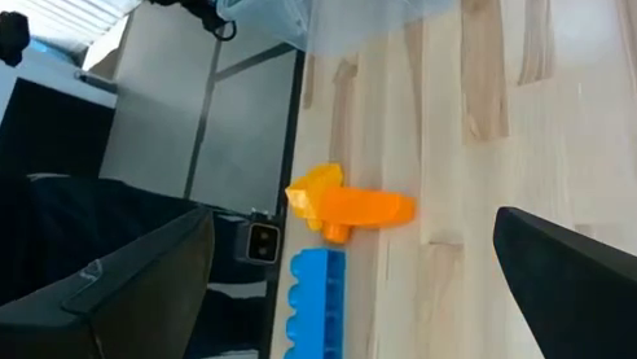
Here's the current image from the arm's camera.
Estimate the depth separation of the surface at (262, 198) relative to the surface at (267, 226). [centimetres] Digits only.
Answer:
142.6
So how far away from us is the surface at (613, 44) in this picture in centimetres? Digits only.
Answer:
33.0
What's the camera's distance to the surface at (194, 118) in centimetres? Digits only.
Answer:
260.3
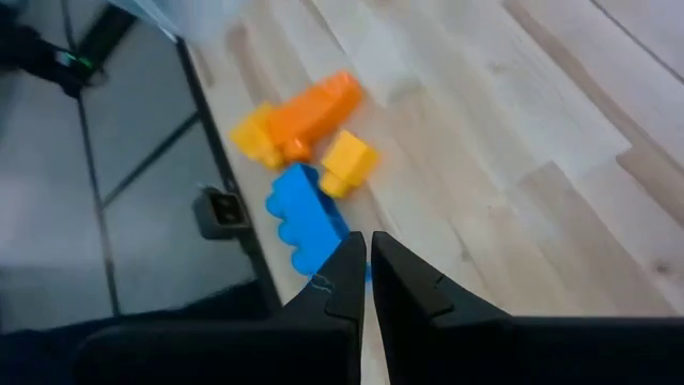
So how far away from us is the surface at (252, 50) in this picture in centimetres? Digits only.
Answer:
43.1
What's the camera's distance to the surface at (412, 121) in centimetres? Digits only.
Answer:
31.5
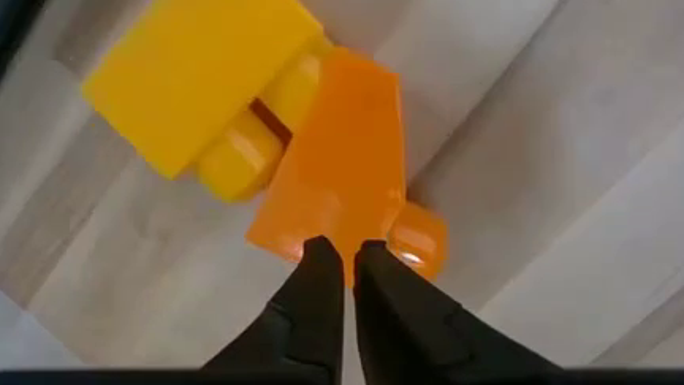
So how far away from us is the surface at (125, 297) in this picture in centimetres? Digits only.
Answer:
19.6
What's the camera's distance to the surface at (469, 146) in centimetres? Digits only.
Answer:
17.2
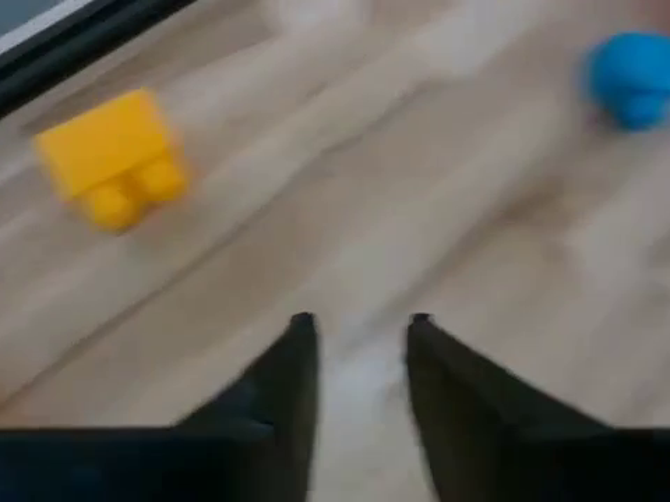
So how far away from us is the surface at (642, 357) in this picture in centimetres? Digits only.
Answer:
32.0
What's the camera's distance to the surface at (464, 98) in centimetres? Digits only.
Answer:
31.3
